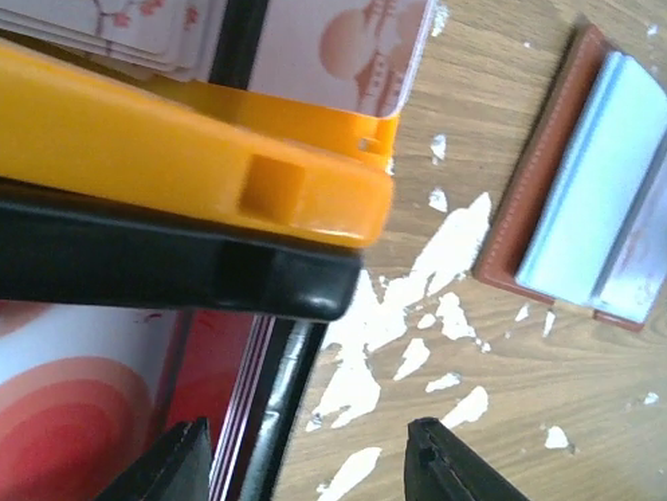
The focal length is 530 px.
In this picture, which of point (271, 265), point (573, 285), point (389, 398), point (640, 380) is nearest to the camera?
point (271, 265)

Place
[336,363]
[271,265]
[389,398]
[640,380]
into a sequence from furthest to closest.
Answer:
[640,380], [389,398], [336,363], [271,265]

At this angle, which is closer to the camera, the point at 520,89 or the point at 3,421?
the point at 3,421

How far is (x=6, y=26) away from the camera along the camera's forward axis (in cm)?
8.5

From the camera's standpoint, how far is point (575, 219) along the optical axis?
220 millimetres

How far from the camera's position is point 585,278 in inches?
9.51

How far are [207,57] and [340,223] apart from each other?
7.2 centimetres

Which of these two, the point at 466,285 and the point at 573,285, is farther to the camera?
the point at 573,285

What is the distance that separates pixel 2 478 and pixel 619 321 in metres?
0.291

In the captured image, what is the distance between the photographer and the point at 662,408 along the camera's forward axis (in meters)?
0.384

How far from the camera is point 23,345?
11.2 centimetres

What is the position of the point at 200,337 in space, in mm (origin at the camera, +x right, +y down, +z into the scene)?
(-31, 21, 122)

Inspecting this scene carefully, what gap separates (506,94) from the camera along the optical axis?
0.191 meters

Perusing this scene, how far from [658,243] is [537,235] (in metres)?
0.109

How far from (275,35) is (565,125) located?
0.456 feet

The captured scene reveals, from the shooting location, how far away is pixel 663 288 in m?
0.320

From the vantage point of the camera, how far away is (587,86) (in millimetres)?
206

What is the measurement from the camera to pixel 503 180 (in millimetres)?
205

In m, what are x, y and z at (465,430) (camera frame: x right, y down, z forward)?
(0.060, 0.083, 0.243)

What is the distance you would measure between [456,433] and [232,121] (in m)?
0.185

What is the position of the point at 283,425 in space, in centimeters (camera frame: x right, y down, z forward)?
(-1.2, 4.2, 12.6)

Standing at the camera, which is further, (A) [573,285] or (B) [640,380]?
(B) [640,380]

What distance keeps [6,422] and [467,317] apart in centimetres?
16.6
